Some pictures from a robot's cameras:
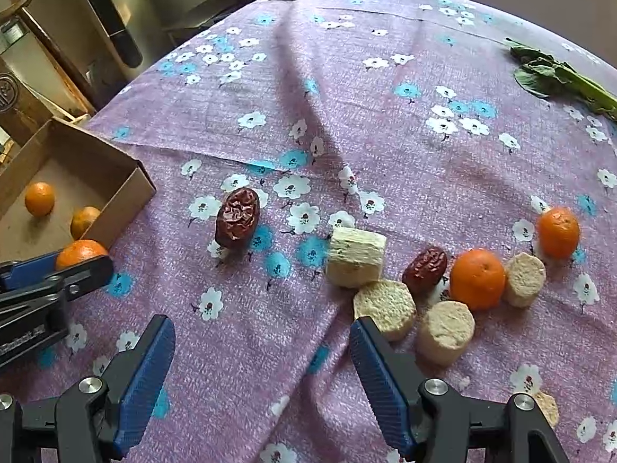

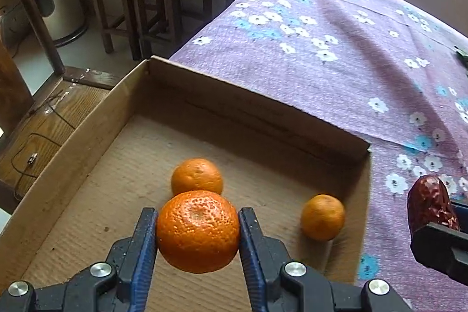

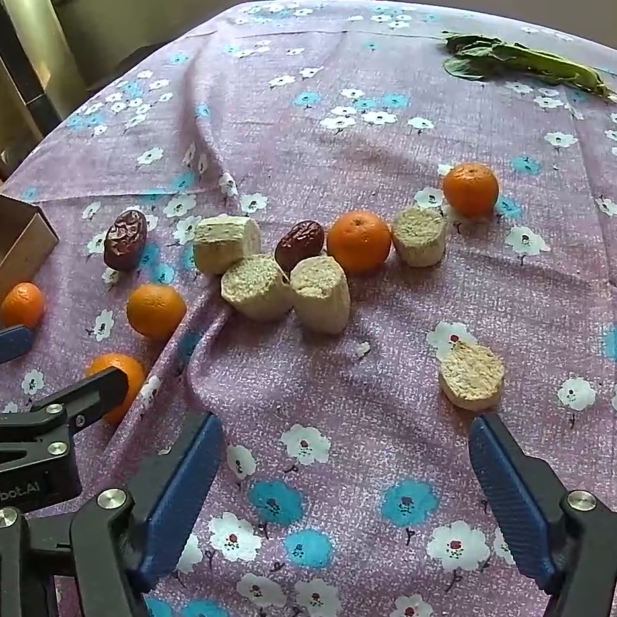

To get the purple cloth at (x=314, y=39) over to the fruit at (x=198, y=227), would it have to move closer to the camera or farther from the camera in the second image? closer
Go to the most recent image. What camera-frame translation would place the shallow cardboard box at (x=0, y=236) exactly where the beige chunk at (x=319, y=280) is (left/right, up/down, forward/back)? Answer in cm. right: 31.7, down: 5.6, back: 9.3
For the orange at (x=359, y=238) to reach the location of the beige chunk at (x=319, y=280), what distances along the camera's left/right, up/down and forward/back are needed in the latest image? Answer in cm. left: 1.9, down: 2.2, back: 1.8
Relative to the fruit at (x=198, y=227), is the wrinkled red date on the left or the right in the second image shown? right
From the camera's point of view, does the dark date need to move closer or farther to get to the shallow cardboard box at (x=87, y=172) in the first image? farther
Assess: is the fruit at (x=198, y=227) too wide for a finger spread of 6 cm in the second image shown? no
